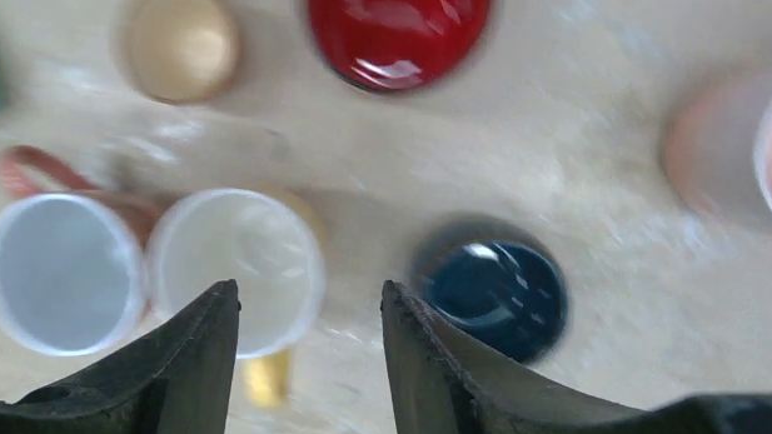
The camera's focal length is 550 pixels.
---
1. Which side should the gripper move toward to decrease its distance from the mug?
left
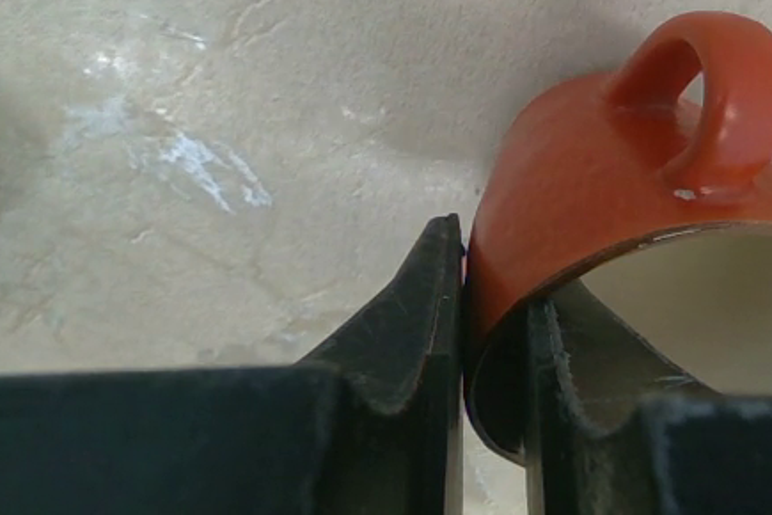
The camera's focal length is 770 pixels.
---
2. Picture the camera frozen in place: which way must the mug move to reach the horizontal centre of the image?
left
